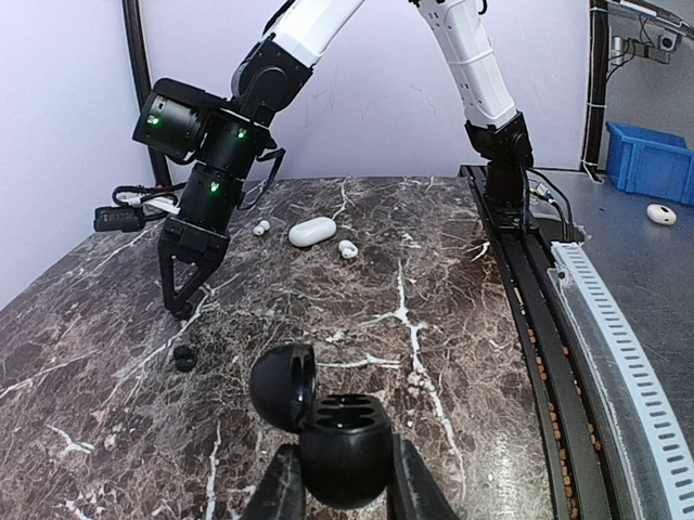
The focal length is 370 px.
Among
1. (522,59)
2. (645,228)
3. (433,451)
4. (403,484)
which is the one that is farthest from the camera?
(522,59)

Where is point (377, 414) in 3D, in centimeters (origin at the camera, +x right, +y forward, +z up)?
(1.0, 8.7, -3.8)

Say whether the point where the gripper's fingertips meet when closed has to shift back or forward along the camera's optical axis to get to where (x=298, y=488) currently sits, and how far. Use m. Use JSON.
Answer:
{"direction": "back", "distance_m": 0.018}

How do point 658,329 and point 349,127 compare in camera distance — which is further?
point 349,127

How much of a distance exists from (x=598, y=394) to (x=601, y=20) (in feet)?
2.33

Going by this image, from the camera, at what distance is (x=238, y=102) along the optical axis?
1.026ft

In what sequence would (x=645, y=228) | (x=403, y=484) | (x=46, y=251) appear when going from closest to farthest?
(x=403, y=484) → (x=645, y=228) → (x=46, y=251)

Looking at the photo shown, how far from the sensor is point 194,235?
320 mm

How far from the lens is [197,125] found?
310 mm

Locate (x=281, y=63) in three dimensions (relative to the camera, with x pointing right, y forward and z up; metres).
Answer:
(-0.052, 0.308, 0.183)

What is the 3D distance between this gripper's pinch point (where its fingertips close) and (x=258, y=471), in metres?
0.17

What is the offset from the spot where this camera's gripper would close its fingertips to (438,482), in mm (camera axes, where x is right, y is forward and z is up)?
(62, 113, -89)

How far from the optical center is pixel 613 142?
1.986ft

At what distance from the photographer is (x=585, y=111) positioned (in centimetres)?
62.4

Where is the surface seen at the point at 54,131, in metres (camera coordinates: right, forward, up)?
(-0.538, 0.534, 0.247)

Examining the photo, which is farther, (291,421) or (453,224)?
(453,224)

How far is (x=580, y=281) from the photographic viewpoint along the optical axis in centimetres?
36.1

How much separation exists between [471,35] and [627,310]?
35.8 centimetres

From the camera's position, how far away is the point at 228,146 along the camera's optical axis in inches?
13.04

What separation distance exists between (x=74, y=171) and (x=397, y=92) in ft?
2.20

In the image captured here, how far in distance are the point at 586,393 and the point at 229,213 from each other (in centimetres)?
36.5

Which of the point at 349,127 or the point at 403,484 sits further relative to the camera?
the point at 349,127

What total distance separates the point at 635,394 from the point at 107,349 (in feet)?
1.65

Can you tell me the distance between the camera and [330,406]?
0.298 feet

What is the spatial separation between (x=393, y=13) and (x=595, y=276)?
23.14 inches

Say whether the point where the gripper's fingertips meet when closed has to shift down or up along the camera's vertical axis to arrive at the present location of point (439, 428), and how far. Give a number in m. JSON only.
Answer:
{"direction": "down", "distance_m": 0.066}

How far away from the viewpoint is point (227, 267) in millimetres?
465
